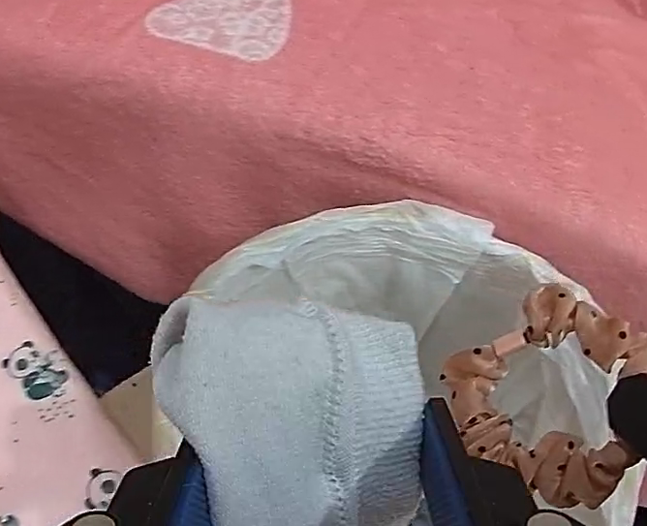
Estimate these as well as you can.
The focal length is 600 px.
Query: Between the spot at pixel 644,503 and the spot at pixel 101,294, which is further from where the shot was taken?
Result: spot at pixel 101,294
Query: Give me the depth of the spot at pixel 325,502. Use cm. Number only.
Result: 9.8
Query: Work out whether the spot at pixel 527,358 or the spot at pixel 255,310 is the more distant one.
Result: spot at pixel 527,358
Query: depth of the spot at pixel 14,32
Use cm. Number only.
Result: 39.0
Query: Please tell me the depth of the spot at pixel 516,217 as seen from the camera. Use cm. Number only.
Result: 35.1
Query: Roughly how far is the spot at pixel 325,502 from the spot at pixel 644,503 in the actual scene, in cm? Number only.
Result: 47.3
